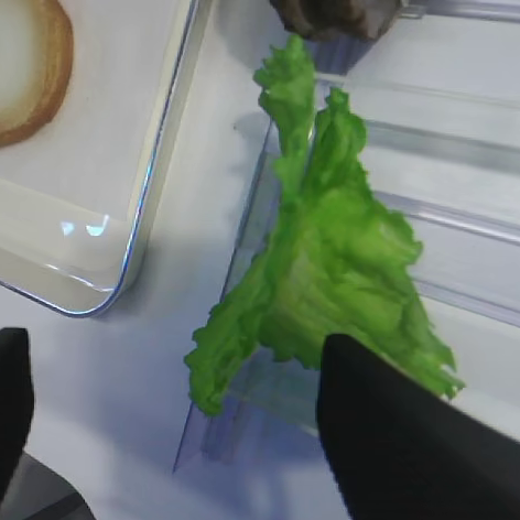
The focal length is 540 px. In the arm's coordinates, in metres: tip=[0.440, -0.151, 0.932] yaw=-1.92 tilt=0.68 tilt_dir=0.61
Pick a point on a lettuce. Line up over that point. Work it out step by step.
Lettuce: at (328, 275)
Where the gripper would land: (298, 320)
Error right in the picture ≈ 0.018 m
Error up in the picture ≈ 0.017 m
Picture right, in the arm's axes = (cos(yaw), sin(yaw)) = (cos(-1.92), sin(-1.92)) = (-0.342, -0.940)
Picture up, in the arm's axes = (-sin(yaw), cos(yaw)) = (0.940, -0.342)
Move = error right × picture right + error up × picture up = 0.018 × (-0.342, -0.940) + 0.017 × (0.940, -0.342) = (0.010, -0.023) m
New position = tip + move = (0.440, -0.151) + (0.010, -0.023) = (0.450, -0.174) m
Length of the move = √(0.010² + (-0.023)²) = 0.025 m
Already lined up (within 0.02 m)? 0.025 ≥ 0.02, so no
